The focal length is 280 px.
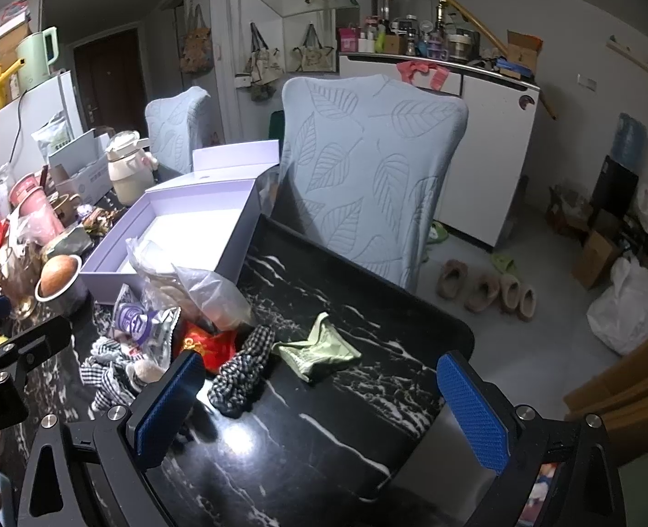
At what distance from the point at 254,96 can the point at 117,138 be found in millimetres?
1755

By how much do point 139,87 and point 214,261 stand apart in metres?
3.891

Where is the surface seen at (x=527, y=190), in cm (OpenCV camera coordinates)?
(171.5, -62.3, 186.8)

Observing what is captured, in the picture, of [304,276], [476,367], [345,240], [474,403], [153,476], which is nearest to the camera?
[474,403]

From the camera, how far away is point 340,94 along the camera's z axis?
0.568 m

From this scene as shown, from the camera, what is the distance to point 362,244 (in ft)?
1.948

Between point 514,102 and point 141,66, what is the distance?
13.103ft

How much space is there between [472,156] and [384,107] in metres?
1.011

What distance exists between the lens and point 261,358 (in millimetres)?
239

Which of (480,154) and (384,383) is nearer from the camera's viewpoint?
(384,383)

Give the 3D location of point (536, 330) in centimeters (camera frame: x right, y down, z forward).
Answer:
(103.6, 32.1, 106.4)

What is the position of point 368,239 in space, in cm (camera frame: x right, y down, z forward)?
(9.4, -5.0, 58.5)

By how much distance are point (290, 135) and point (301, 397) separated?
1.975 ft

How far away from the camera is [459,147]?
1.286 metres

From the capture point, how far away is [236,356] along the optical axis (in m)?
0.234

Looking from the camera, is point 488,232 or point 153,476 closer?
point 153,476

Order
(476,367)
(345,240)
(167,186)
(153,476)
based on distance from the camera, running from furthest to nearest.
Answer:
1. (476,367)
2. (345,240)
3. (167,186)
4. (153,476)

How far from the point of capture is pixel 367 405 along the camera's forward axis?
0.223m

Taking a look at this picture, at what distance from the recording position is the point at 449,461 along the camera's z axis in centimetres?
67.9

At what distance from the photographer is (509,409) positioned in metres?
0.063

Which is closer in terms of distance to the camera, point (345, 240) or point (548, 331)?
point (345, 240)

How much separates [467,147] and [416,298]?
1307mm

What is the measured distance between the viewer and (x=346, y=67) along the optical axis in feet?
4.671
